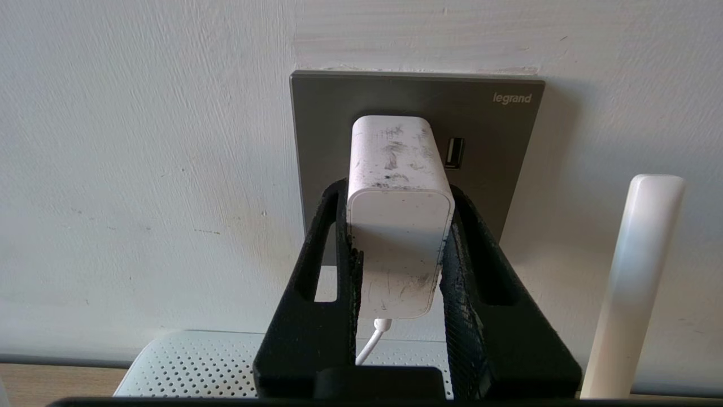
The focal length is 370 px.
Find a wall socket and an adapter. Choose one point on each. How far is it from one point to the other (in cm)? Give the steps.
Wall socket: at (322, 113), depth ≈ 13.0 cm
Adapter: at (399, 203), depth ≈ 9.8 cm
Difference across the image ≈ 4.0 cm
Depth difference = 13.0 − 9.8 = 3.2 cm
Distance = √(difference across the image² + depth difference²) = √(4.0² + 3.2²) = 5.1 cm
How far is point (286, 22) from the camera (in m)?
0.127
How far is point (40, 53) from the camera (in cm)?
14.0
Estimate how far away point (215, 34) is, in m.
0.131
